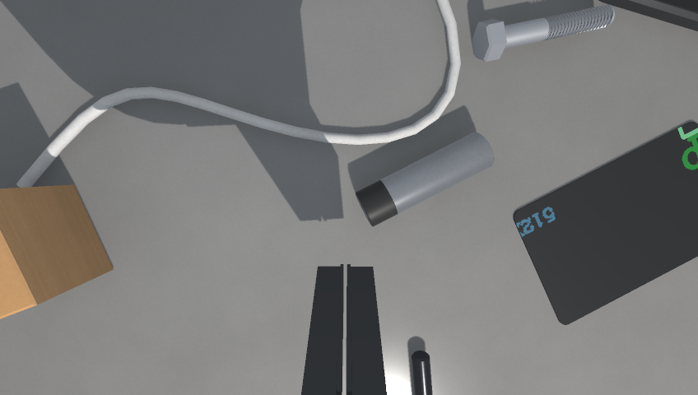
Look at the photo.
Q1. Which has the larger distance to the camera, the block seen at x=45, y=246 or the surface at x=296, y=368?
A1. The surface at x=296, y=368.

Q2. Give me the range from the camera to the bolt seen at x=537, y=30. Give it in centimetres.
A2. ~11.8 cm.

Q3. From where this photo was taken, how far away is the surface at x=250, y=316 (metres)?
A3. ~0.129 m.

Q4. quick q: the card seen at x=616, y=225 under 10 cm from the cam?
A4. No.

